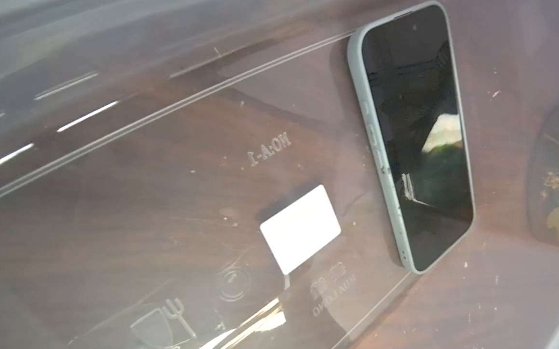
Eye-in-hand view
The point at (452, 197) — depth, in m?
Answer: Roughly 0.219 m
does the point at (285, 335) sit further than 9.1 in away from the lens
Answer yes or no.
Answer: No
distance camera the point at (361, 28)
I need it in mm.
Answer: Roughly 173 mm
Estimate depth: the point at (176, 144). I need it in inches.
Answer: Roughly 5.8 in
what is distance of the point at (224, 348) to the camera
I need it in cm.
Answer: Roughly 16.5 cm
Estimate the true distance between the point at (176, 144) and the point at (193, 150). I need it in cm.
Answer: Roughly 0.7 cm
